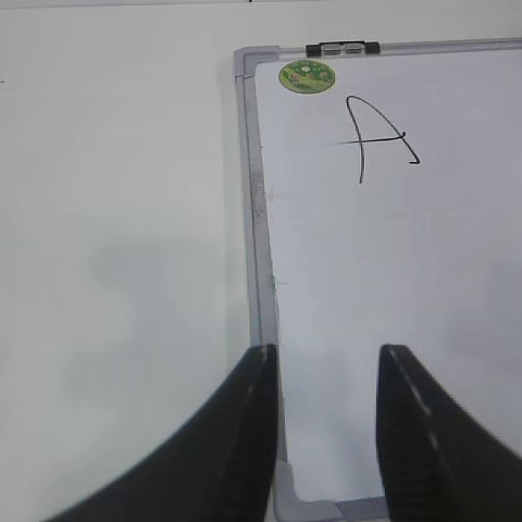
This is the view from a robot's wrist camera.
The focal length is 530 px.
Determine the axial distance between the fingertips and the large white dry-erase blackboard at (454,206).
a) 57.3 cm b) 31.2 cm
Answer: b) 31.2 cm
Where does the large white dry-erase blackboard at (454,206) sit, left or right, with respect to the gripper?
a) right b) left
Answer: a) right
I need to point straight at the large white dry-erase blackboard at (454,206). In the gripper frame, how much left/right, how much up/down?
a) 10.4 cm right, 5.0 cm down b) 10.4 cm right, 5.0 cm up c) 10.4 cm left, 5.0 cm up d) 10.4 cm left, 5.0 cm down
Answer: a) 10.4 cm right, 5.0 cm down
